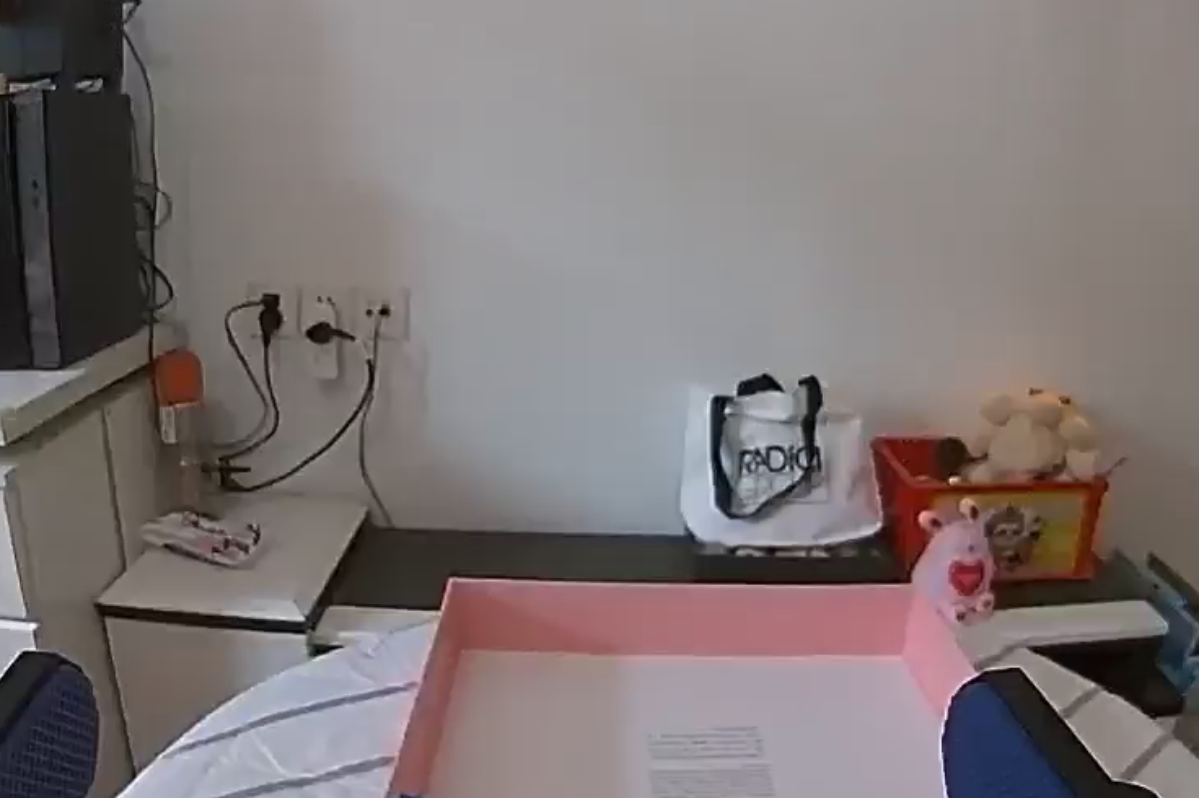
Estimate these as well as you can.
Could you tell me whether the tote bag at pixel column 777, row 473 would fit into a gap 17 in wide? yes
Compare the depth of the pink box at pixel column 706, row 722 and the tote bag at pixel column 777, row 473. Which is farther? the tote bag
